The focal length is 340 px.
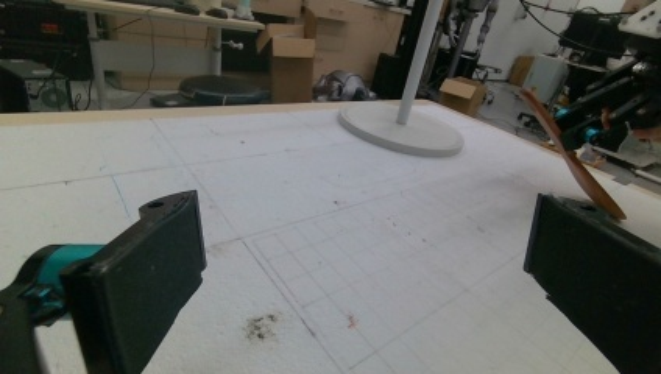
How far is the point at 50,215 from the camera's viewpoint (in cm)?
24.1

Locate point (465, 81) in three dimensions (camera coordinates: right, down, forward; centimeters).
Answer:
(123.8, -97.0, 310.3)

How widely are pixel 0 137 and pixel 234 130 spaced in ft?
0.740

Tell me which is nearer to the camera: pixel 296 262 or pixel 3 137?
pixel 296 262

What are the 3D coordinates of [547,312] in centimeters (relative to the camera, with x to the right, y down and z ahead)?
(16.3, 9.4, 25.1)

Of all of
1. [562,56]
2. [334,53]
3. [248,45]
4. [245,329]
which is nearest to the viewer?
[245,329]

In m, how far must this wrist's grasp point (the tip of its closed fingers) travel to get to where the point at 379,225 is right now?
0.203

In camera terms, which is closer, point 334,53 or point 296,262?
point 296,262

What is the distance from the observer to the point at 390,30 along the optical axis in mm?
3338

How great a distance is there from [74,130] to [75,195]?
0.138m

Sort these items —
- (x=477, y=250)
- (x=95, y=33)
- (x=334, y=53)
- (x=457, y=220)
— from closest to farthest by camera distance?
(x=477, y=250) < (x=457, y=220) < (x=95, y=33) < (x=334, y=53)

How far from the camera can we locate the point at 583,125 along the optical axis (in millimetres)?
360

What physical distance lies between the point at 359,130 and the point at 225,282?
0.333 meters

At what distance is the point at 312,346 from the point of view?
7.50 inches

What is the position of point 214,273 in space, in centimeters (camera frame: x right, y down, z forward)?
(-7.7, 5.7, 22.4)

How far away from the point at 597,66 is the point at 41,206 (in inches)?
172.52

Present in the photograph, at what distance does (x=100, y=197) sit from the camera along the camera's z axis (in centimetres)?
27.0

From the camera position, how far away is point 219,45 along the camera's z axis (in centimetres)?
188.7

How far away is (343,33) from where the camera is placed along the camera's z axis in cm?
299.7

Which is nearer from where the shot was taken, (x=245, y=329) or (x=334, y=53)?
(x=245, y=329)

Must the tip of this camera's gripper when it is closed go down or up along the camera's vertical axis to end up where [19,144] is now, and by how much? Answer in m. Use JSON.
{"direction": "up", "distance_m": 0.048}

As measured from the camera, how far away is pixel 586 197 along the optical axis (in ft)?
1.530

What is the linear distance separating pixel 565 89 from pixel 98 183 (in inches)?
174.44

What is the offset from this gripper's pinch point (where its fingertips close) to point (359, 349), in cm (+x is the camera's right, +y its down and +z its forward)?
(0.7, 8.7, 8.1)

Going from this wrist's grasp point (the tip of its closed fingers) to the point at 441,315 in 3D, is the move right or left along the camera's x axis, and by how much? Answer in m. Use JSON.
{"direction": "right", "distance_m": 0.066}

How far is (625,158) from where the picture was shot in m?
3.045

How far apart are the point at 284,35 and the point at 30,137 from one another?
7.061 feet
